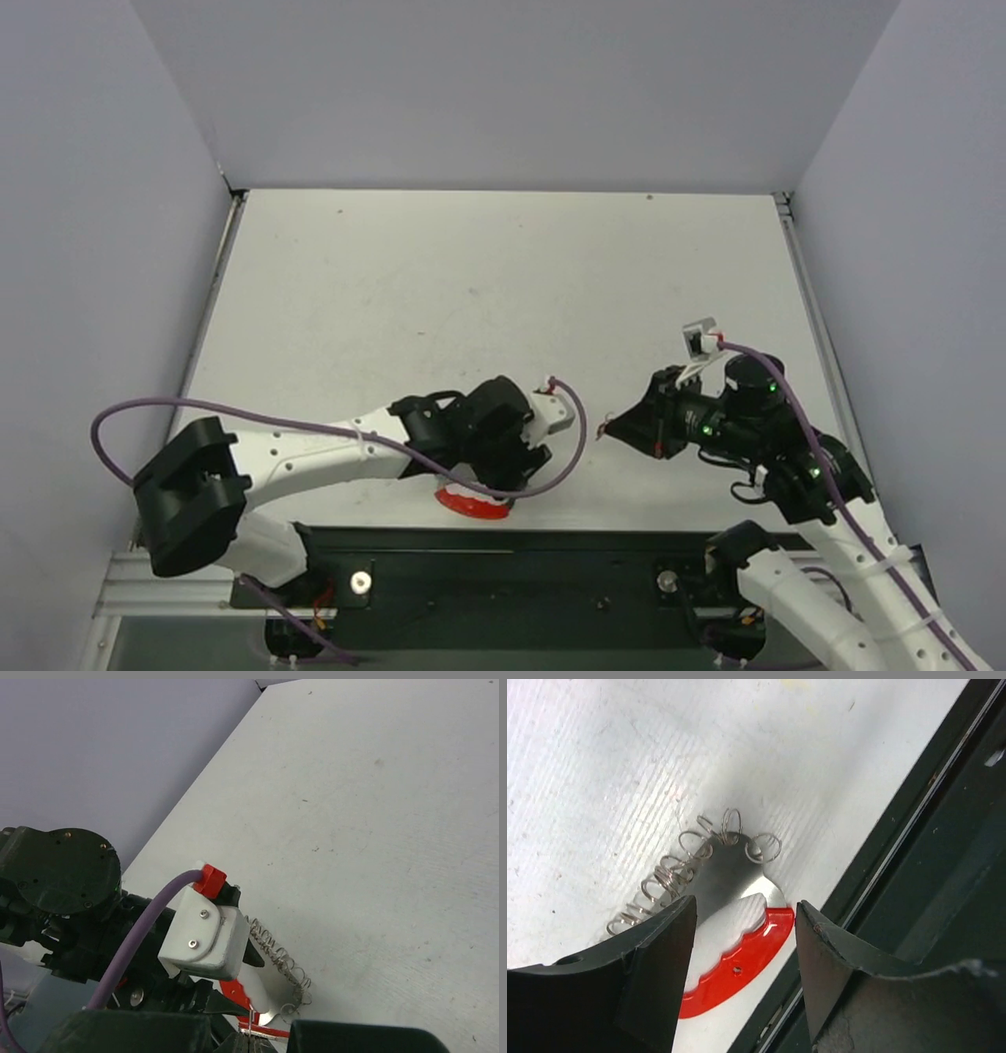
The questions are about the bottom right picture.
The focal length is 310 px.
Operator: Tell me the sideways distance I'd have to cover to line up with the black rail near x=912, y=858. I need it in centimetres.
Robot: right by 11.6
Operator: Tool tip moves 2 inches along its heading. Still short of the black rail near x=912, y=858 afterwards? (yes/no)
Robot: yes
